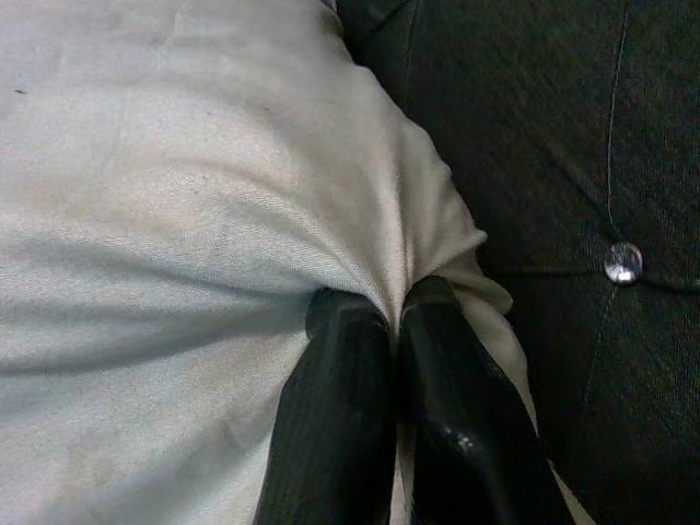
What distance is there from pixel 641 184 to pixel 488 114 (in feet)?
0.332

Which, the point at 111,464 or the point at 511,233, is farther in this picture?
the point at 511,233

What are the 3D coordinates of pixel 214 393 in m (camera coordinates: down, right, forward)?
(0.030, -0.032, 0.101)

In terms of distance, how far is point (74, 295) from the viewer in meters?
0.095

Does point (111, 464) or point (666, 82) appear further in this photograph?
point (666, 82)

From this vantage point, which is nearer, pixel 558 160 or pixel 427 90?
pixel 558 160

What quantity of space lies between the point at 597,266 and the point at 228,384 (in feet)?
0.584

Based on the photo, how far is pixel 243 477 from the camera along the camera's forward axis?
102mm

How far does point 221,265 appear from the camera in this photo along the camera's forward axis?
0.091 metres

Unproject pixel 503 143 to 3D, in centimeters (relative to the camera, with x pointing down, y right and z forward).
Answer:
(-6.5, 8.3, 24.9)

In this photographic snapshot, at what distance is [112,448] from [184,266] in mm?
48

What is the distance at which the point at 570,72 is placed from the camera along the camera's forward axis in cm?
20.4

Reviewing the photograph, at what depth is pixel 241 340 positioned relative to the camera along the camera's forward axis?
10.3 centimetres

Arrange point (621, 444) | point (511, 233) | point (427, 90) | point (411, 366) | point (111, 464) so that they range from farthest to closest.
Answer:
point (427, 90)
point (511, 233)
point (621, 444)
point (111, 464)
point (411, 366)

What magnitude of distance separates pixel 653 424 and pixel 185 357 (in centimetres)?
19.7

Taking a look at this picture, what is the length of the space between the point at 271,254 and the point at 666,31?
0.175 meters

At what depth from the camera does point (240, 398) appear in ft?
0.331

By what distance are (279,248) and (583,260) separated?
175 mm

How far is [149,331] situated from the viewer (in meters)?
0.099

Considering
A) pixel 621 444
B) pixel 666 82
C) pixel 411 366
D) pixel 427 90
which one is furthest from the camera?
pixel 427 90

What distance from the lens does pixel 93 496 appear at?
103 mm

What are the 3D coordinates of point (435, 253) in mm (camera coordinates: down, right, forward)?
(-1, 18, 98)

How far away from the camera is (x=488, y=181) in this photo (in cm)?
26.6
